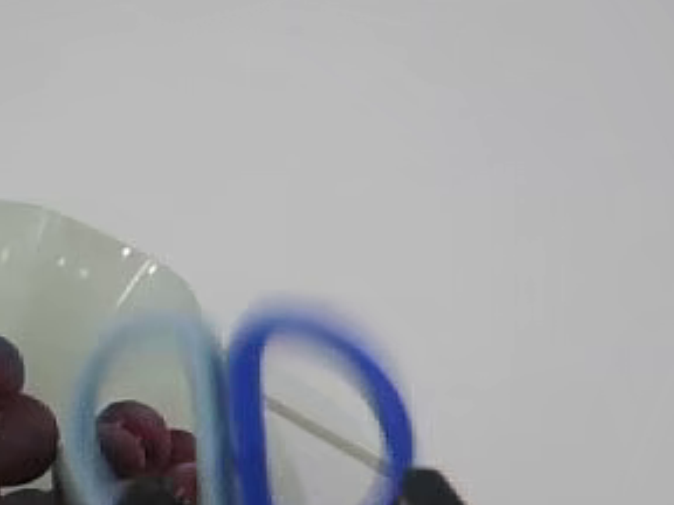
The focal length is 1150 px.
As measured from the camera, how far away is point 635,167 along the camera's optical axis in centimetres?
48.2

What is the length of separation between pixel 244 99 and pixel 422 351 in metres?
0.177

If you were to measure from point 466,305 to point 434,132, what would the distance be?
117mm

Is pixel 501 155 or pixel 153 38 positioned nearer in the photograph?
pixel 501 155

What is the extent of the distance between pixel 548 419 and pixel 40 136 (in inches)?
9.49

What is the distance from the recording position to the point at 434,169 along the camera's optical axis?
1.544 feet

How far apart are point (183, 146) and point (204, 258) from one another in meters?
0.077

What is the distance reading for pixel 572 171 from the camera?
47.6cm

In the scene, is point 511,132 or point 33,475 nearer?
point 33,475

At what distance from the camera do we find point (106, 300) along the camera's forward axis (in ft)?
1.071

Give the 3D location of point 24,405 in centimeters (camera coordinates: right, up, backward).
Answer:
(-6.2, -3.1, -22.7)

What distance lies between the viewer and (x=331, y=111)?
0.504 metres

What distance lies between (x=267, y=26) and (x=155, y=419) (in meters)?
0.356

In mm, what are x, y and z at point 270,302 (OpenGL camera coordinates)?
(-23, -17, -396)

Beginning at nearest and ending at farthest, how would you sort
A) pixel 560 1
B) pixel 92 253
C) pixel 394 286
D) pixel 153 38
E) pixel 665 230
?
pixel 92 253, pixel 394 286, pixel 665 230, pixel 153 38, pixel 560 1

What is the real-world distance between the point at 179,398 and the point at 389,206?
0.541 ft

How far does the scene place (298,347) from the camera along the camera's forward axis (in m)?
0.377

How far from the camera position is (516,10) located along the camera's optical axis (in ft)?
1.974

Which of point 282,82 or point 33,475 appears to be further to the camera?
point 282,82

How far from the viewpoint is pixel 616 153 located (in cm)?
49.0

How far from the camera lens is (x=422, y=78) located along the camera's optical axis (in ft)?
1.751

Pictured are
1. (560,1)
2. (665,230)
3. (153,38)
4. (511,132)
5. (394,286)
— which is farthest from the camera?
(560,1)

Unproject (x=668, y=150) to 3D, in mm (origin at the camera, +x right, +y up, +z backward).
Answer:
(140, 43, -494)
